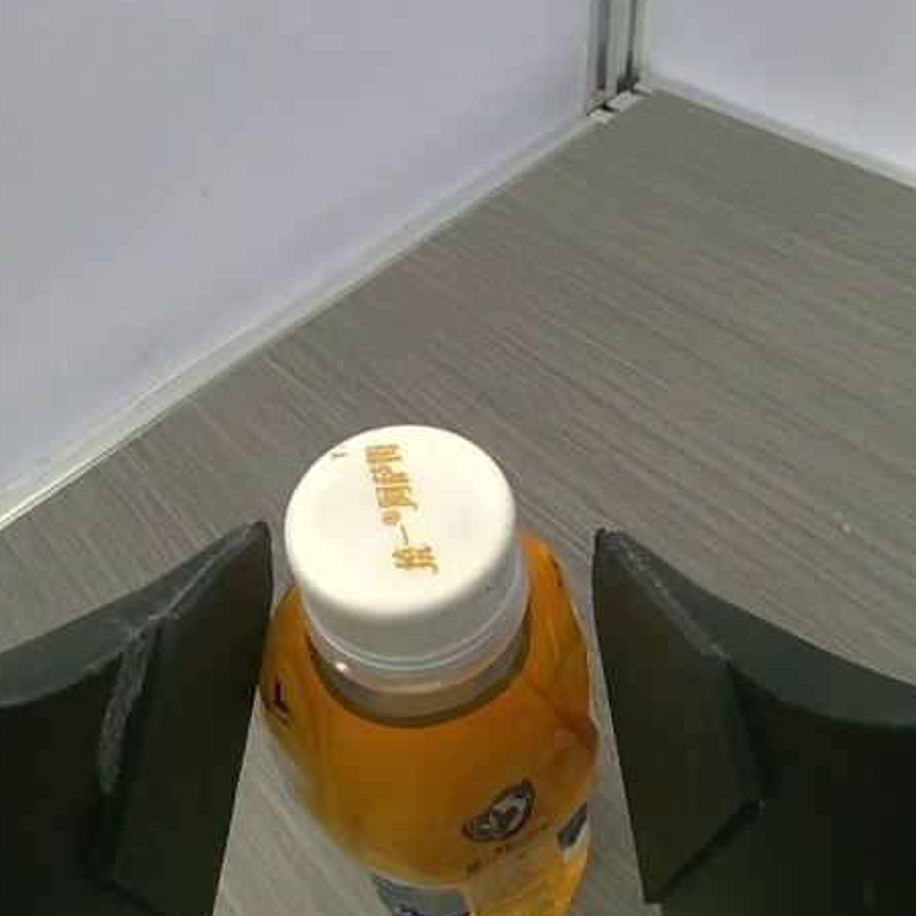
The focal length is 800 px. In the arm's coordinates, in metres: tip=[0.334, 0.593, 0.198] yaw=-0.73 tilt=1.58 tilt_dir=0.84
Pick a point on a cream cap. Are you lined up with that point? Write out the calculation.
Cream cap: pixel (401, 518)
Spot straight below the gripper: (493, 819)
Offset right in the picture ≈ 0.003 m
Offset up in the picture ≈ -0.027 m, ignoring height (the point only appears above the landing spot because of the viewpoint)
Picture right, in the arm's axes = (cos(yaw), sin(yaw)) = (cos(-0.73), sin(-0.73)) = (0.745, -0.667)
Picture up, in the arm's axes = (-sin(yaw), cos(yaw)) = (0.667, 0.745)
Move = offset right × picture right + offset up × picture up = 0.003 × (0.745, -0.667) + (-0.027) × (0.667, 0.745) = (-0.016, -0.022) m
New position = tip + move = (0.334, 0.593) + (-0.016, -0.022) = (0.318, 0.571) m
Distance to move = √((-0.016)² + (-0.022)²) = 0.027 m
Lined up (within 0.02 m)? 0.027 ≥ 0.02, so no
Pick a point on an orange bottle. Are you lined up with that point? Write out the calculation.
Orange bottle: pixel (451, 782)
Spot straight below the gripper: (493, 819)
Offset right in the picture ≈ 0.005 m, ignoring height (the point only appears left of the landing spot because of the viewpoint)
Offset up in the picture ≈ -0.045 m, ignoring height (the point only appears above the landing spot because of the viewpoint)
Picture right, in the arm's axes = (cos(yaw), sin(yaw)) = (cos(-0.73), sin(-0.73)) = (0.745, -0.667)
Picture up, in the arm's axes = (-sin(yaw), cos(yaw)) = (0.667, 0.745)
Move = offset right × picture right + offset up × picture up = 0.005 × (0.745, -0.667) + (-0.045) × (0.667, 0.745) = (-0.026, -0.037) m
New position = tip + move = (0.334, 0.593) + (-0.026, -0.037) = (0.308, 0.556) m
Distance to move = √((-0.026)² + (-0.037)²) = 0.045 m
Lined up (within 0.02 m)? 0.045 ≥ 0.02, so no
